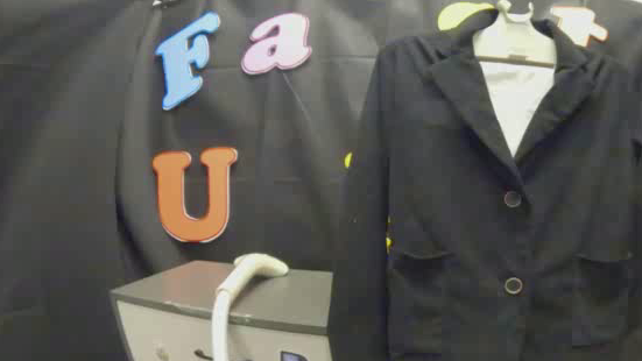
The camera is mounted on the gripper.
- From this vantage point, how far off is the cabinet at (x=181, y=348) in cm? No need to be exact. Spell it out.
- fifty-five centimetres
- The surface at (x=322, y=115) is how far from the camera in cm? No need to be exact. Spell it out.
- ninety-seven centimetres
- Tell me how far into the scene the jacket at (x=495, y=220) sits, measured from the camera. Use cm. No need to be exact. Spell it out.
- forty-three centimetres
